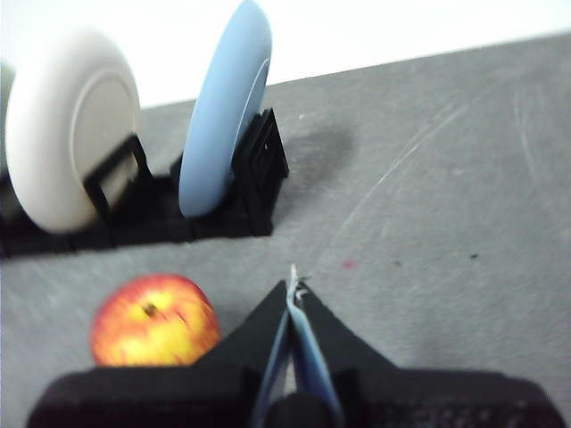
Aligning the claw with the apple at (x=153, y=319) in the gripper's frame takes 7.7 cm to the left and 6.4 cm down.
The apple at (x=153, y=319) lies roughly 12.4 cm from the fingertips.
